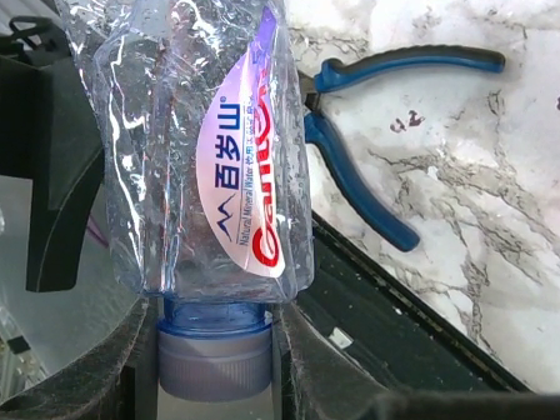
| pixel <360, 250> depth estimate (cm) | 34.5 |
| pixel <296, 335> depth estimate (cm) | 9.9 |
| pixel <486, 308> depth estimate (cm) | 29.6 |
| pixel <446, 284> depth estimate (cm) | 30.9 |
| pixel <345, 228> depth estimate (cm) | 34.9 |
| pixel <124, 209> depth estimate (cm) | 11.4 |
